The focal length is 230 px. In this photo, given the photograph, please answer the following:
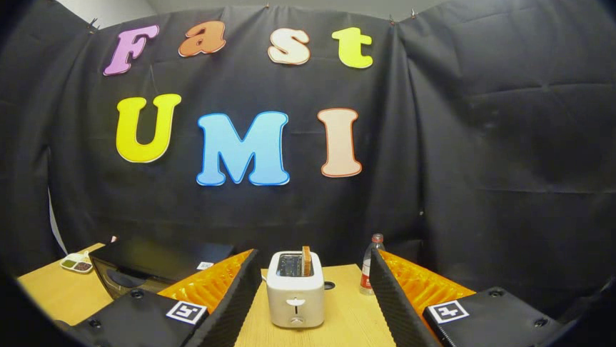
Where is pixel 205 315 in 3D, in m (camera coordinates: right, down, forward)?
(-0.041, 0.065, 0.070)

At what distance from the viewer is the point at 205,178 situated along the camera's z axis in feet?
2.817

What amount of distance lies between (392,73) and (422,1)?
31.56 inches

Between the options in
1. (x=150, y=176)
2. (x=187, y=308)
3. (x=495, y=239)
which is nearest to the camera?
(x=187, y=308)

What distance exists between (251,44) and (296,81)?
1.058 ft

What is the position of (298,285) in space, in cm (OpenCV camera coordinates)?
(-2.3, 26.3, 43.1)

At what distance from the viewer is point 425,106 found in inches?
36.05

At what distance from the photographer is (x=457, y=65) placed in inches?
29.49

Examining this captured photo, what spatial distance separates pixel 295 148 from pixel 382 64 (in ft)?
2.303

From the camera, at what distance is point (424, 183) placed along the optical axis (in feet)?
3.049

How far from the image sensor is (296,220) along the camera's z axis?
926mm

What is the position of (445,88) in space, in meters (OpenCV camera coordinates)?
(0.591, -0.414, 0.820)

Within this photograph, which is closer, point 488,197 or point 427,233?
point 488,197

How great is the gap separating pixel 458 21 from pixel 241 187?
1.308 metres

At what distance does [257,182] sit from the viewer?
0.900 metres

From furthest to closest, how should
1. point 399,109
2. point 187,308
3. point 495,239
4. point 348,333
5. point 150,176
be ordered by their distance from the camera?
1. point 399,109
2. point 150,176
3. point 495,239
4. point 348,333
5. point 187,308

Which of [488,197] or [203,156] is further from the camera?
[203,156]

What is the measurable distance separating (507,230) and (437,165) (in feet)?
1.405

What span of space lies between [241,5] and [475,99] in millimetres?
1411

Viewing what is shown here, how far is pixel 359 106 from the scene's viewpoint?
1.008m

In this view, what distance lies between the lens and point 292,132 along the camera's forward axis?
94.1cm

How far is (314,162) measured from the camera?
95.3cm

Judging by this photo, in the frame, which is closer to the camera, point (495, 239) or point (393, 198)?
point (495, 239)
